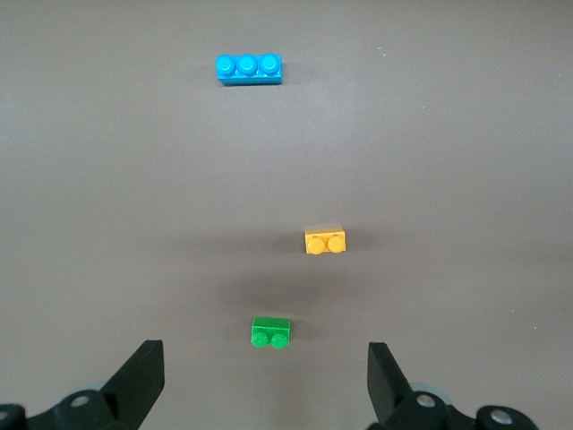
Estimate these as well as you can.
* **measured fingertip distance to the yellow block:** 38 cm
